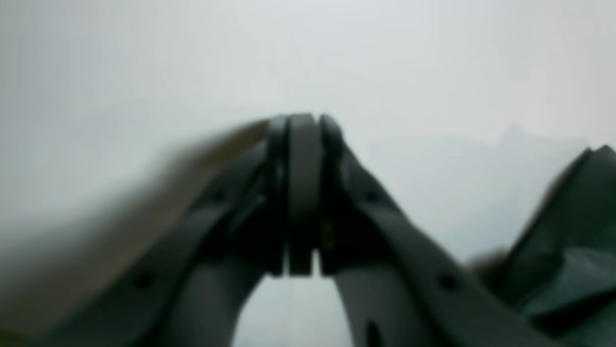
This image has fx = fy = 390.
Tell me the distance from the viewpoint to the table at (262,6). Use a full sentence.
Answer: Along the camera's viewing axis, the table at (262,6) is 4.2 in out.
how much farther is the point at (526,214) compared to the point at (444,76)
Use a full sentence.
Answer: Along the optical axis, the point at (526,214) is offset behind the point at (444,76) by 2.0 in.
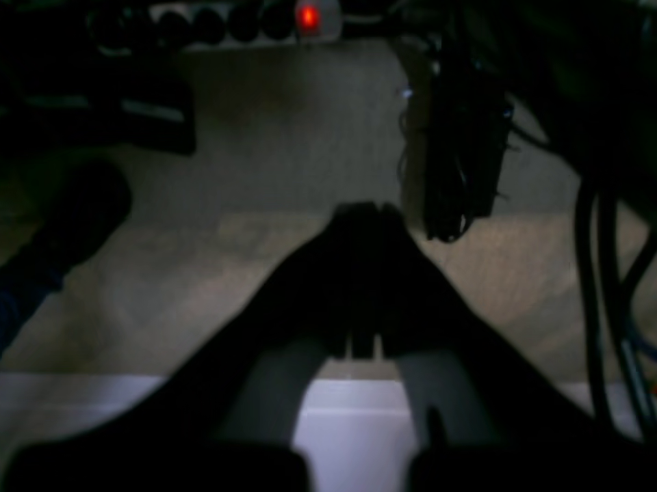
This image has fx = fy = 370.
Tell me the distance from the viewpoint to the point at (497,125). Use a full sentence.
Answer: Along the camera's viewing axis, the point at (497,125) is 21.9 in out.
